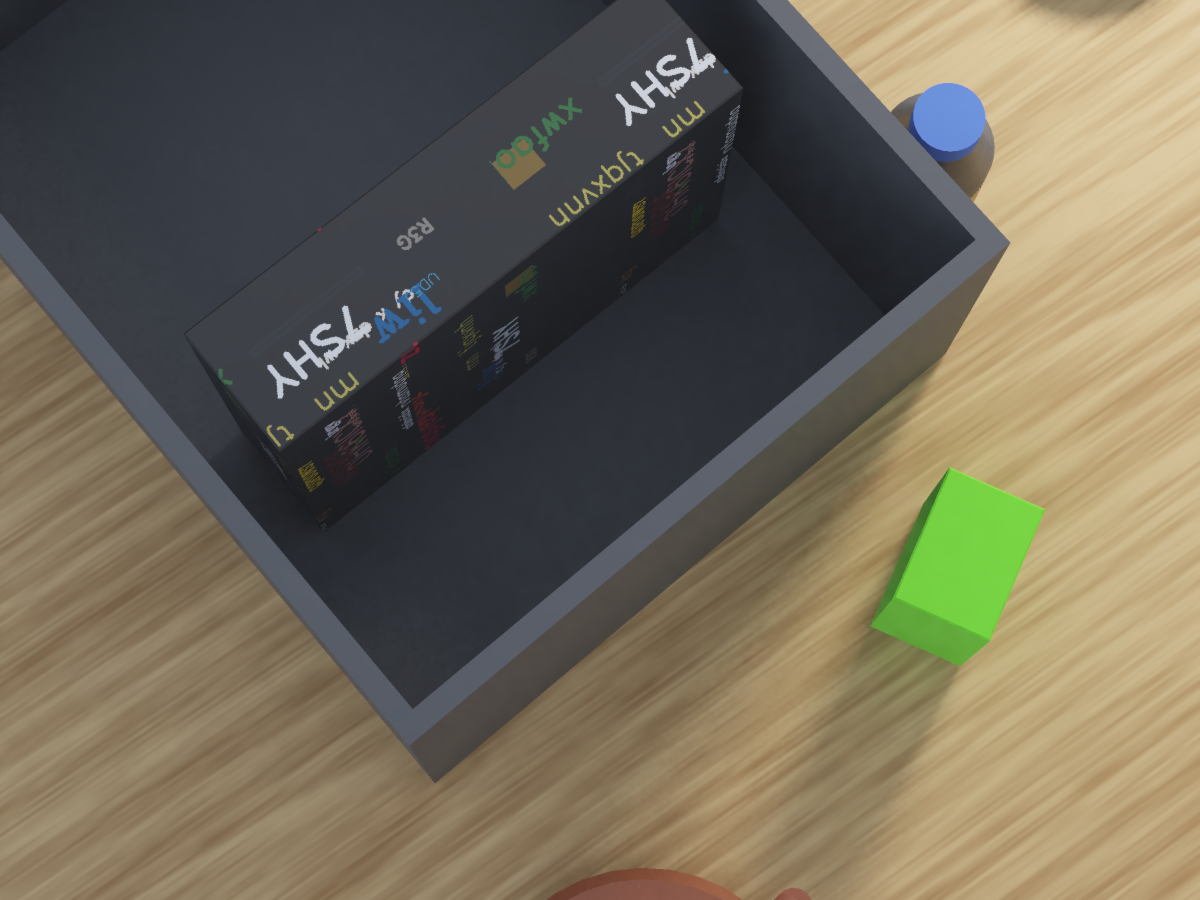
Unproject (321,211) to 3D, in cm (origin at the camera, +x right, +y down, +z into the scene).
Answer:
(-12.7, -10.9, 111.5)

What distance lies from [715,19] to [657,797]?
33.5cm

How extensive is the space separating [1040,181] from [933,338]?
14.4 centimetres

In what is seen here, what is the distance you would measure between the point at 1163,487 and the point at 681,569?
22.3 cm

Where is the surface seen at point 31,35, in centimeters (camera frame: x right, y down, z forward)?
(-26.4, -19.3, 113.2)

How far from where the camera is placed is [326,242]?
93.7 cm

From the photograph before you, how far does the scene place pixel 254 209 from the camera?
3.657 feet

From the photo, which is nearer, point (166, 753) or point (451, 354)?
point (451, 354)

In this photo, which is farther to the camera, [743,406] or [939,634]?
[743,406]

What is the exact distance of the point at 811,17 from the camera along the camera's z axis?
114.1 centimetres

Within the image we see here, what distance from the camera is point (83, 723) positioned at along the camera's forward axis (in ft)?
3.499

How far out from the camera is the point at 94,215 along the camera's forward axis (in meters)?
1.113

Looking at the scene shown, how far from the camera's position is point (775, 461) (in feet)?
3.218

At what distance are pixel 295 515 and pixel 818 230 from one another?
268 mm

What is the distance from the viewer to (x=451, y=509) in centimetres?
108.6

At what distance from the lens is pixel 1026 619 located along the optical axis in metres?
1.081

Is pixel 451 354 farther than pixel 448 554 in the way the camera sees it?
No
